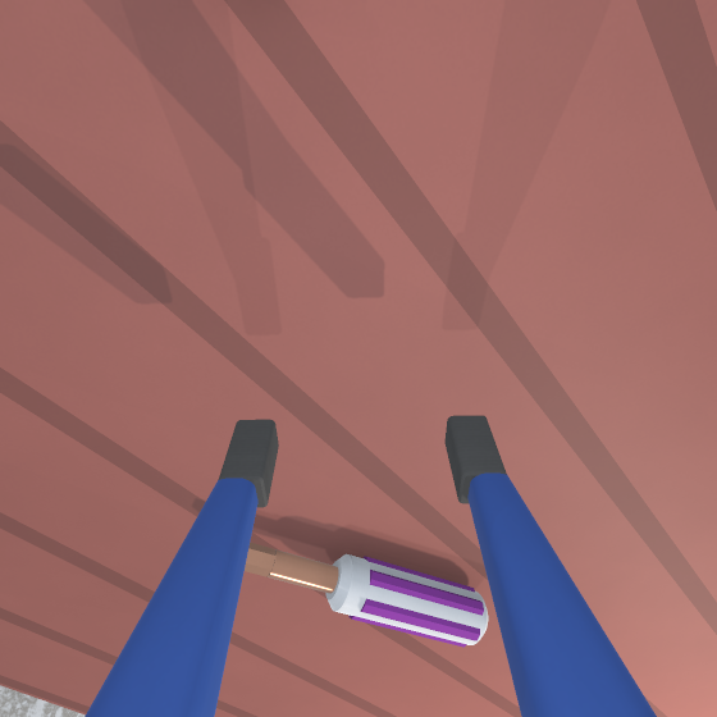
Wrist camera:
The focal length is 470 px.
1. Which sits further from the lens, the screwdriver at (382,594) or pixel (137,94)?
the screwdriver at (382,594)
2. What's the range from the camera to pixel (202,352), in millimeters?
about 125 mm
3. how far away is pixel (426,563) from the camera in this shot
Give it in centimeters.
about 17.9 cm
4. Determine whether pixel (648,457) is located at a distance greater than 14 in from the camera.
nope
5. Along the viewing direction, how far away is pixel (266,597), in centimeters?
about 19.1 cm
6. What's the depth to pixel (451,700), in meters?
about 0.248 m
